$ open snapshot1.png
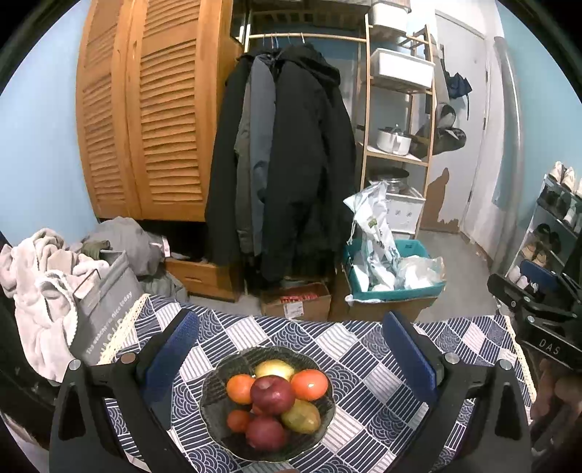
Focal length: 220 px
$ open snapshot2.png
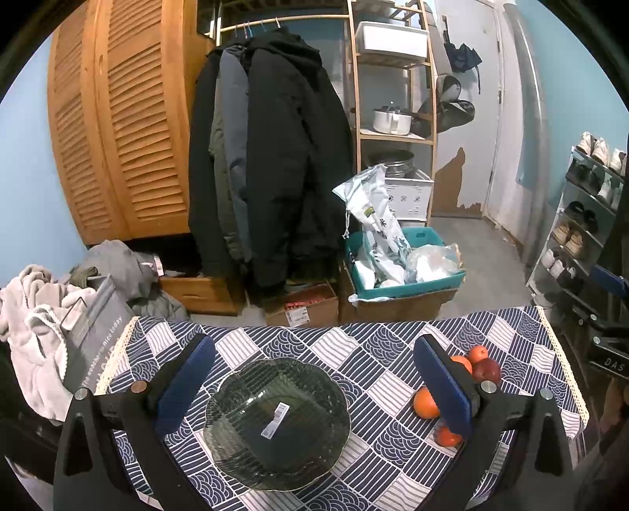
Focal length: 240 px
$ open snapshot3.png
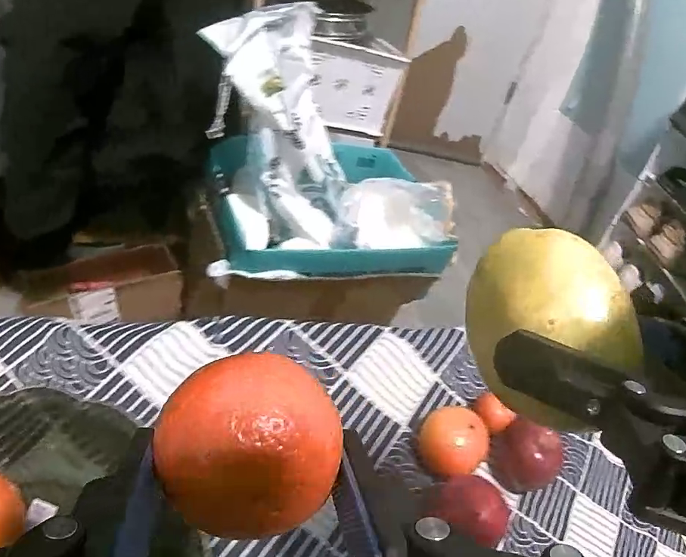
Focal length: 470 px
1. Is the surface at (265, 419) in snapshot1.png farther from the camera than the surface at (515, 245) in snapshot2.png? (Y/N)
N
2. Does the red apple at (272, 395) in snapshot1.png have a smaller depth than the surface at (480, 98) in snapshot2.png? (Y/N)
Y
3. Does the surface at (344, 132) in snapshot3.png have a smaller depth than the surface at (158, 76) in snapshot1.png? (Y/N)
N
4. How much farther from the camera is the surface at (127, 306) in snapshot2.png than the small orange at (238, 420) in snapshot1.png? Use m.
0.243
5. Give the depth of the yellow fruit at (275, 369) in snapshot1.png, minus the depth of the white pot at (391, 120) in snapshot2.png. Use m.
-0.347
